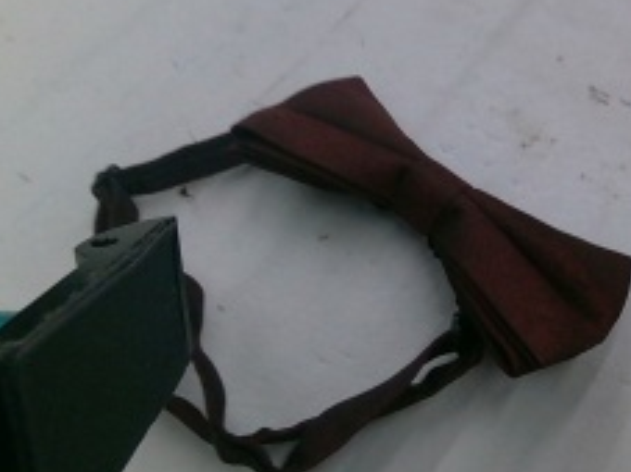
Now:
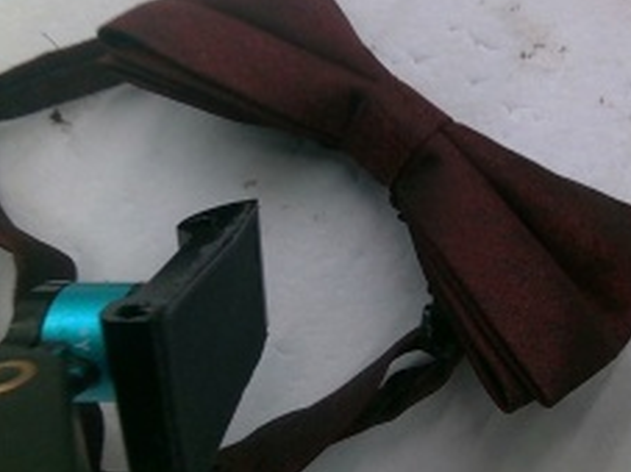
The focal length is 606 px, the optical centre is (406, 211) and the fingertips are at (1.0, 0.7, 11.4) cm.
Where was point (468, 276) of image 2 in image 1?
[483, 285]
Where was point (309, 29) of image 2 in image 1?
[369, 126]
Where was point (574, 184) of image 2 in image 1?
[561, 232]
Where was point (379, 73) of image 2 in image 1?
[419, 155]
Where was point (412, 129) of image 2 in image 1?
[443, 191]
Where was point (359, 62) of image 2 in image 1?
[405, 148]
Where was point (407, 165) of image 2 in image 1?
[439, 216]
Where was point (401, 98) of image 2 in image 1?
[435, 171]
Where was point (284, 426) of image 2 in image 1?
[343, 408]
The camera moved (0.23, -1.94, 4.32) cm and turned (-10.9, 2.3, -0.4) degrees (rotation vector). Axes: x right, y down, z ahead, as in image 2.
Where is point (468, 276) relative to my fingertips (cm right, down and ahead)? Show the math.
Same point in image 1: (483, 285)
Lens distortion: small
With the camera's turn undone = (483, 285) rotated by (10.9, -2.3, 0.4) degrees = (458, 170)
Disparity in y = 170 - 276 = -106 px
Pixels from centre = 170 - 211 = -41 px
Depth = (focal length · move down - pixels from centre · move ahead) / disparity = (606 · (-1.94) - (-41) · 4.32) / (-106) = (-1175.64 - (-177.12)) / (-106) = -998.52 / (-106) = 9.4 cm
Right of the camera = (x - centre x) · depth / focal length = (468 - 406) · 9.4 / 606 = 1.0 cm
Down from the camera = (y - centre y) · depth / focal length = (276 - 211) · 9.4 / 606 = 1.0 cm
From the fingertips = (right, down, depth) - fingertips = (1.0, 1.0, 9.4) - (1.0, 0.7, 11.4) = (0.0, 0.3, -2.0) cm
Is that point where the fingertips would close? yes
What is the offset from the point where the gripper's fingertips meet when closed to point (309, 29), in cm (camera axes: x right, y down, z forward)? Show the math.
Same point in image 1: (369, 126)
Lens distortion: small
With the camera's turn undone = (369, 126) rotated by (10.9, -2.3, 0.4) degrees = (343, 3)
Disparity in x = 343 - 309 = 34 px
Pixels from centre = 343 - 406 = -63 px
Depth = (focal length · move right - pixels from centre · move ahead) / disparity = (606 · 0.23 - (-63) · 4.32) / 34 = (139.38 - (-272.16)) / 34 = 411.54 / 34 = 12.1 cm
Right of the camera = (x - centre x) · depth / focal length = (309 - 406) · 12.1 / 606 = -1.9 cm
Down from the camera = (y - centre y) · depth / focal length = (29 - 211) · 12.1 / 606 = -3.6 cm
From the fingertips = (right, down, depth) - fingertips = (-1.9, -3.6, 12.1) - (1.0, 0.7, 11.4) = (-2.9, -4.3, 0.7) cm
Is that point where the fingertips would close? no
